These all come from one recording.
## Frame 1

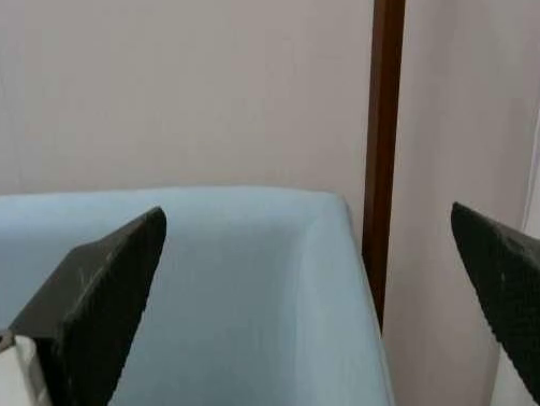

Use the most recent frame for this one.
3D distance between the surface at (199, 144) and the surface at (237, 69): 138 mm
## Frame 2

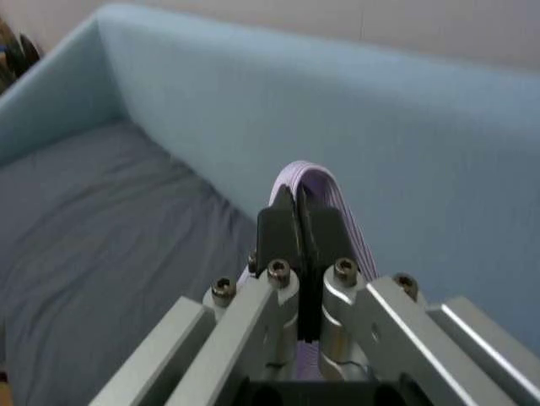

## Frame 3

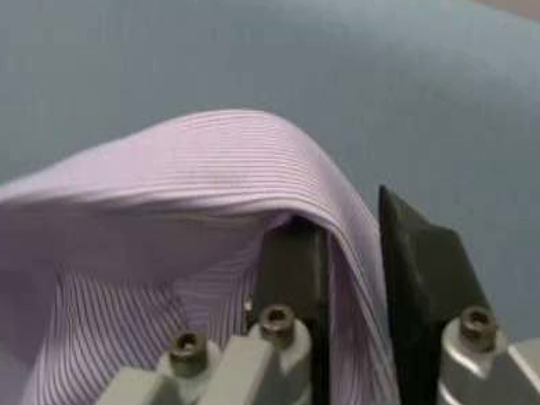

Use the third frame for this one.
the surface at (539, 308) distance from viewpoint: 341 mm
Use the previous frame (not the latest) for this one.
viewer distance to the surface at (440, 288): 491 mm
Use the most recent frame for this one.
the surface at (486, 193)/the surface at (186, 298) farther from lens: the surface at (486, 193)
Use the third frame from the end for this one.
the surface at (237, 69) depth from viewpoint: 695 mm
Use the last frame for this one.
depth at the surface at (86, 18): 553 mm
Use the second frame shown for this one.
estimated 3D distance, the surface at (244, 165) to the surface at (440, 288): 521 mm
